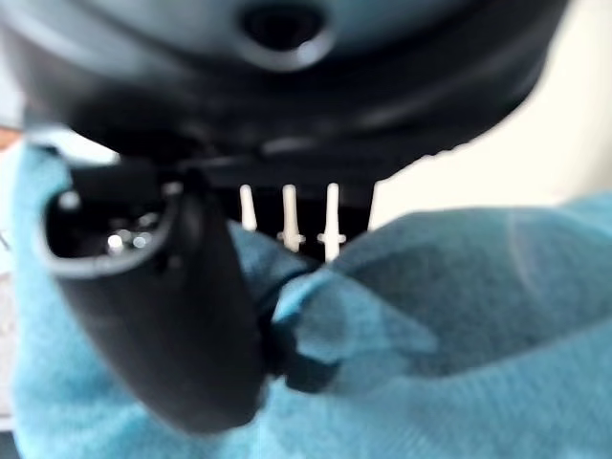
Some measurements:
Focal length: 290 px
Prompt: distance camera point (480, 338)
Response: About 99 mm

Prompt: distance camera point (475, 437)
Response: About 89 mm

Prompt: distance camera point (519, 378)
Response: About 91 mm

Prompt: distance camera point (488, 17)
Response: About 44 mm

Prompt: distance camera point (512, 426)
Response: About 87 mm

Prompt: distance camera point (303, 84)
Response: About 51 mm

